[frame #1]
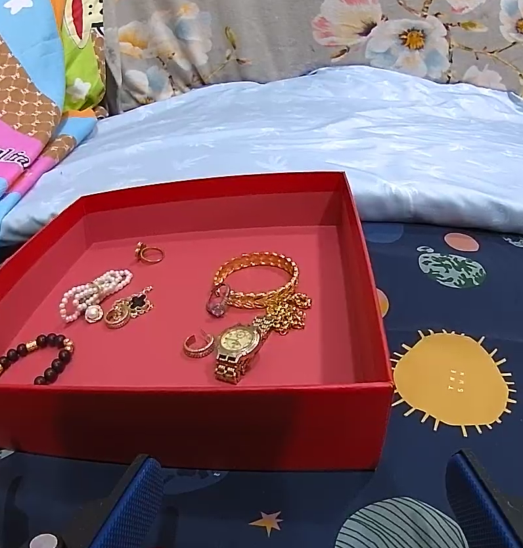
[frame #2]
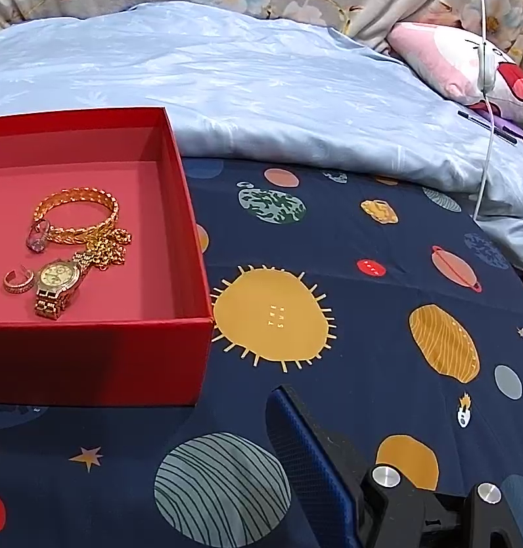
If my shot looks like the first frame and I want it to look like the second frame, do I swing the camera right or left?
Right.
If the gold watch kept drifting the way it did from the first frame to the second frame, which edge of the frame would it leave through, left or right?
Left.
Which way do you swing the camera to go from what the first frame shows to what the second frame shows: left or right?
Right.
